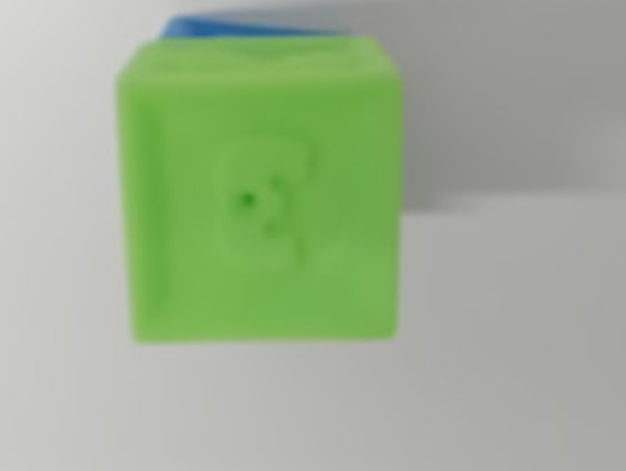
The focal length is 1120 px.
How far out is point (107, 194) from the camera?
0.33 m

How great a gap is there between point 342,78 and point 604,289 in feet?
0.51

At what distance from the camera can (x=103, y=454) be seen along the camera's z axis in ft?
1.15

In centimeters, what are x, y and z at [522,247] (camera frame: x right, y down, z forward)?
(6.2, 0.4, 33.5)

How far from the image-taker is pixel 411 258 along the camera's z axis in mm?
335

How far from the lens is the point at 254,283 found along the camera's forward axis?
225 millimetres

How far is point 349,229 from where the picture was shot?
223 mm

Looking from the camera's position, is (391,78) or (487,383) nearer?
(391,78)

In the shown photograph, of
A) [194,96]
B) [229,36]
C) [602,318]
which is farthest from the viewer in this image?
[602,318]

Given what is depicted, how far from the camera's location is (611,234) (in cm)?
33.5

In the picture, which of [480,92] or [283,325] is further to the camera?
[480,92]

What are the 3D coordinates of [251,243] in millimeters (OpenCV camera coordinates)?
(-12, 2, 222)

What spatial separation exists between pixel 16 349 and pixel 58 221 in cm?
4.3

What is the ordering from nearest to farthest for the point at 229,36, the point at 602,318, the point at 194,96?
the point at 194,96 < the point at 229,36 < the point at 602,318

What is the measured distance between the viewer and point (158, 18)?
0.31 metres

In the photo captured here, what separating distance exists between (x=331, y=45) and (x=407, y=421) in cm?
13.4

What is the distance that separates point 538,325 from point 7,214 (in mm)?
162

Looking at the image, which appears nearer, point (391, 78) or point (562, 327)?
point (391, 78)

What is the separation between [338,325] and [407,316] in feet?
0.38

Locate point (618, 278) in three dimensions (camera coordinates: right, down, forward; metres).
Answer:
(0.090, 0.013, 0.339)

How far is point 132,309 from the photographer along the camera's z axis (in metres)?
0.22

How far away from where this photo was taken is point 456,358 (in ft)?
1.13

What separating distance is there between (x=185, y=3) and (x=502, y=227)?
0.11 metres
